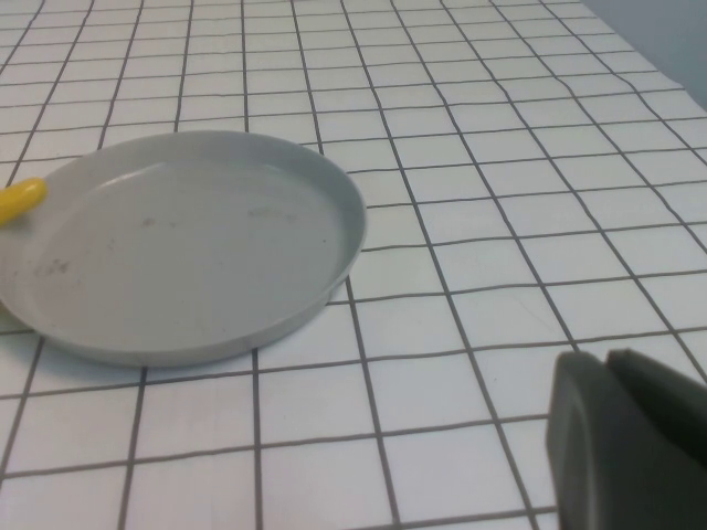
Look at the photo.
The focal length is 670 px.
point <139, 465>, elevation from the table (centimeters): 0.0
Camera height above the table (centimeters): 23.0
